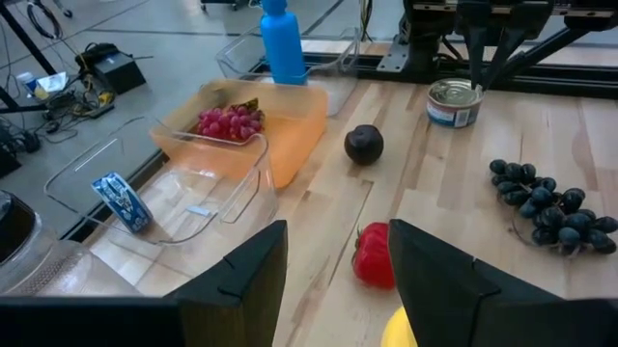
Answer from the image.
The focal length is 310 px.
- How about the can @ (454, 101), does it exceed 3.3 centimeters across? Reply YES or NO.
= YES
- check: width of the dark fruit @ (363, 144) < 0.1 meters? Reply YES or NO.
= YES
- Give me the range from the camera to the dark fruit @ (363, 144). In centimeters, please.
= 45
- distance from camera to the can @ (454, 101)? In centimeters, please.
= 49
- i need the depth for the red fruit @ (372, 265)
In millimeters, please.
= 307
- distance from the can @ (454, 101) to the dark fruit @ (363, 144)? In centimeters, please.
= 18
